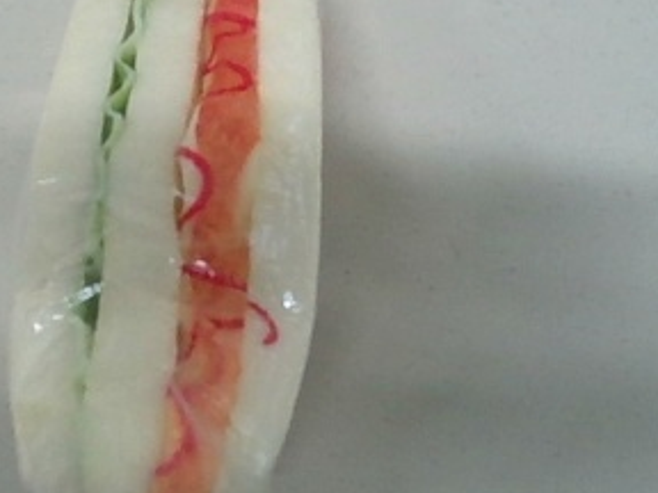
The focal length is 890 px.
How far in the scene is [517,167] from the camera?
21.7cm

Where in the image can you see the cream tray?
(622, 224)

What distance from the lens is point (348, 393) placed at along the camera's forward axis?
230mm

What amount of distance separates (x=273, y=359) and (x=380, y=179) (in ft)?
0.306

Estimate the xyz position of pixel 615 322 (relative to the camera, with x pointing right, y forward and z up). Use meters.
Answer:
(0.070, 0.230, -0.019)

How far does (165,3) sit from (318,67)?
0.033 metres

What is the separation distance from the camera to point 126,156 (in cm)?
13.8

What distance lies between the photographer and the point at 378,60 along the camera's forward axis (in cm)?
20.7

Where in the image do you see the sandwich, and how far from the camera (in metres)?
(165, 270), 0.129 metres

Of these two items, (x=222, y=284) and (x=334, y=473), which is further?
(x=334, y=473)

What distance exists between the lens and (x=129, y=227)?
132 millimetres

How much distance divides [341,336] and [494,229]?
46 millimetres

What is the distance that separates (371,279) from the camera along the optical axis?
0.727ft

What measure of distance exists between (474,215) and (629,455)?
3.06 inches

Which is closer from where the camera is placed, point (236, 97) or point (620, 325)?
point (236, 97)

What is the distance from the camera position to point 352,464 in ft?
0.775

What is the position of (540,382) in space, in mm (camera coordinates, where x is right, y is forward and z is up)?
(52, 233, -34)

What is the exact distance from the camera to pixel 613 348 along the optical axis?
23.2 cm

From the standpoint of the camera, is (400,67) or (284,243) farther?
(400,67)
